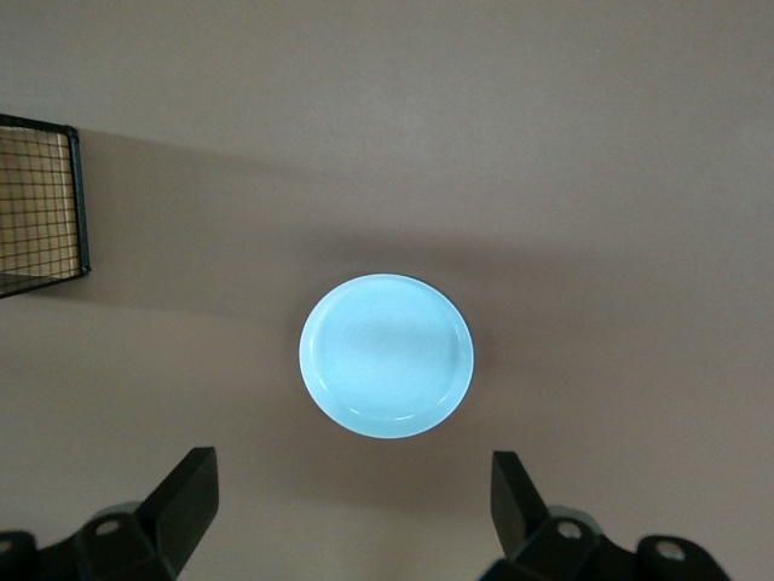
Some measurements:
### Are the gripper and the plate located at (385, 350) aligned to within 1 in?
No

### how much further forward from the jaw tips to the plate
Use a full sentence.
Moving straight along its axis, the tool tip reaches the level of the plate after 13.6 in.

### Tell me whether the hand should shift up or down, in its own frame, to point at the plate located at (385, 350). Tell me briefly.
Move down.

